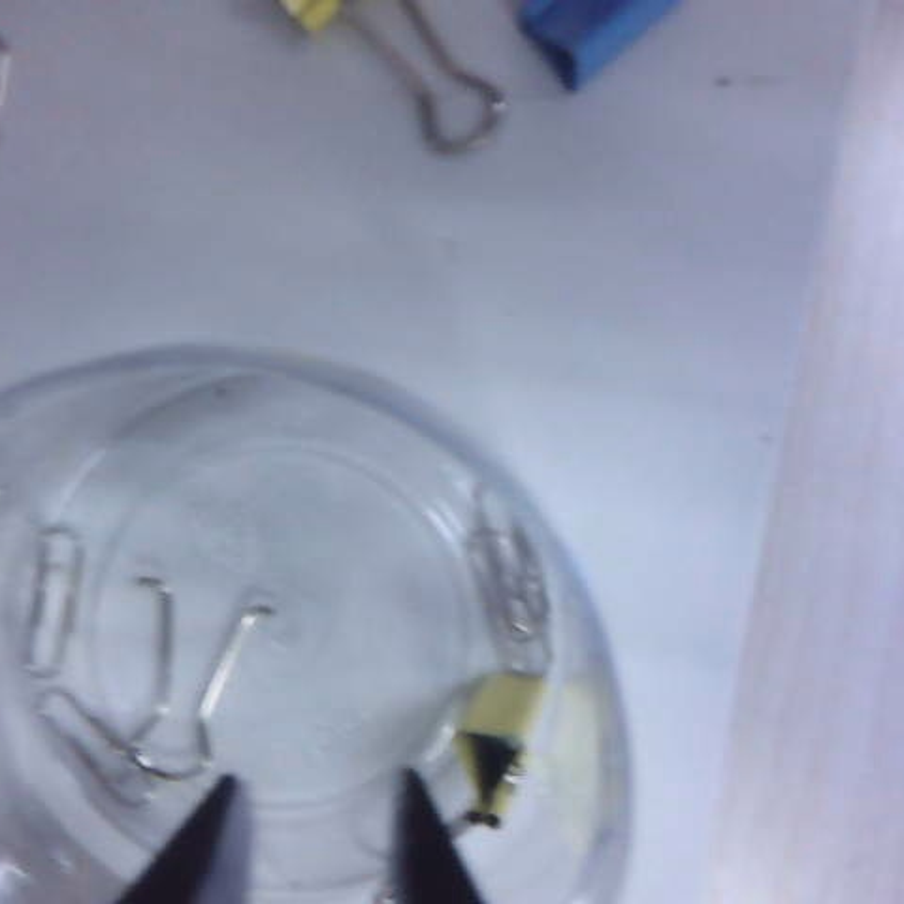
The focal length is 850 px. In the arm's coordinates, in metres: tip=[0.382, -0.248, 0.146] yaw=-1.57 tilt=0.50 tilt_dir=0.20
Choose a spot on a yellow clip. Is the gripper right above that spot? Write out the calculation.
Yellow clip: pixel (501, 710)
Spot straight below the gripper: (393, 652)
Offset right in the image ≈ 0.021 m
Offset up in the image ≈ -0.006 m
Image right, in the arm's axes = (cos(yaw), sin(yaw)) = (cos(-1.57), sin(-1.57)) = (0.001, -1.000)
Image up, in the arm's axes = (-sin(yaw), cos(yaw)) = (1.000, 0.001)
Move = offset right × image right + offset up × image up = 0.021 × (0.001, -1.000) + (-0.006) × (1.000, 0.001) = (-0.006, -0.021) m
New position = tip + move = (0.382, -0.248) + (-0.006, -0.021) = (0.376, -0.269) m
Distance to move = √((-0.006)² + (-0.021)²) = 0.022 m
Lined up (within 0.02 m)? 0.022 ≥ 0.02, so no
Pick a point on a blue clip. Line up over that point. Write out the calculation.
Blue clip: pixel (582, 36)
Spot straight below the gripper: (393, 652)
Offset right in the image ≈ 0.031 m
Offset up in the image ≈ 0.107 m
Image right, in the arm's axes = (cos(yaw), sin(yaw)) = (cos(-1.57), sin(-1.57)) = (0.001, -1.000)
Image up, in the arm's axes = (-sin(yaw), cos(yaw)) = (1.000, 0.001)
Move = offset right × image right + offset up × image up = 0.031 × (0.001, -1.000) + 0.107 × (1.000, 0.001) = (0.107, -0.031) m
New position = tip + move = (0.382, -0.248) + (0.107, -0.031) = (0.489, -0.279) m
Distance to move = √(0.107² + (-0.031)²) = 0.111 m
Already lined up (within 0.02 m)? 0.111 ≥ 0.02, so no
